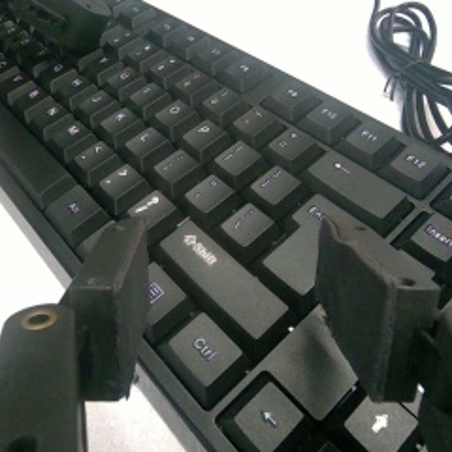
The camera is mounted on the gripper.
For the space bar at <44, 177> to get to the keyboard at <157, 129>, it must be dragged across the image to the right.
Along the image's vertical axis, the space bar is displaced from the Shift key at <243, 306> in this direction: up.
The horizontal direction the Shift key must move in the image to reach the keyboard at <157, 129> is left.
In image terms, the vertical direction the Shift key must move to reach the keyboard at <157, 129> is up.
